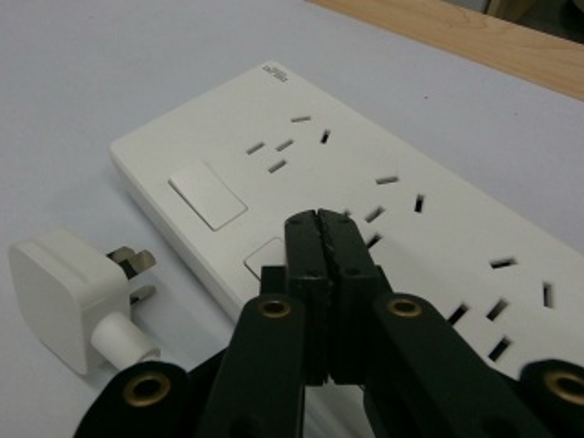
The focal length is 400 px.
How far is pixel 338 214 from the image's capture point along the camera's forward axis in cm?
10.3

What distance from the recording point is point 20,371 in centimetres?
12.5

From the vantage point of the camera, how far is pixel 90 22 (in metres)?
0.259

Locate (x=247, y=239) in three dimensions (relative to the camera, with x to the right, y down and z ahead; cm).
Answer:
(-1.4, 0.6, 12.3)

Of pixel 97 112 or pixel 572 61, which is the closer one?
pixel 97 112

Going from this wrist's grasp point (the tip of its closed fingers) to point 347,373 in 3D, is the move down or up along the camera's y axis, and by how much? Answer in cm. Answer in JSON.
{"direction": "down", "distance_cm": 2.4}

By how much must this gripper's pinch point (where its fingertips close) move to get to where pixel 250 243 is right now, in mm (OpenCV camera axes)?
(-19, 1, 10)

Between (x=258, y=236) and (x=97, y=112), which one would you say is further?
(x=97, y=112)

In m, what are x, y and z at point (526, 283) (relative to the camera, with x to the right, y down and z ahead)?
(0.066, 0.018, 0.112)

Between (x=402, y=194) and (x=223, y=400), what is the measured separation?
99 mm

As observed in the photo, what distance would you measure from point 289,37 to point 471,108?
114mm

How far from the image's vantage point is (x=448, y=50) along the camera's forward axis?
264mm

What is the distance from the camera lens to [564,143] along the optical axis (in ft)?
0.590

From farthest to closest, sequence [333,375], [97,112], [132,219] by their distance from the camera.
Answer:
[97,112] > [132,219] > [333,375]

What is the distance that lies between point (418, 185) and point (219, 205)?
6.7cm

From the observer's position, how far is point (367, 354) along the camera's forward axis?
7.4 centimetres

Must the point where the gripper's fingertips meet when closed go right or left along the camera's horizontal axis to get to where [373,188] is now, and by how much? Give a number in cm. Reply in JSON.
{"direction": "right", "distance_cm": 2.1}

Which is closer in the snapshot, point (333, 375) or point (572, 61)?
point (333, 375)

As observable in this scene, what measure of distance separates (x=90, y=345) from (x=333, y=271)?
0.248 ft

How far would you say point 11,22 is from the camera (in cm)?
26.2

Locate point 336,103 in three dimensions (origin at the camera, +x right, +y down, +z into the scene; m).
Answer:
(0.018, -0.047, 0.162)

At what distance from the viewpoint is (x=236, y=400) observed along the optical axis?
51mm

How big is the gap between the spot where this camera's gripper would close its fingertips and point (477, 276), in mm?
48

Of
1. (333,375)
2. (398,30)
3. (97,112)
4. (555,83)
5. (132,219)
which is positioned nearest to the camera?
(333,375)

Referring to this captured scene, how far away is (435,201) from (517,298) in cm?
3.8

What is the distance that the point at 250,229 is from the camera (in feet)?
0.412

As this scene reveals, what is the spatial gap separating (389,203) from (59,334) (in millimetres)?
109
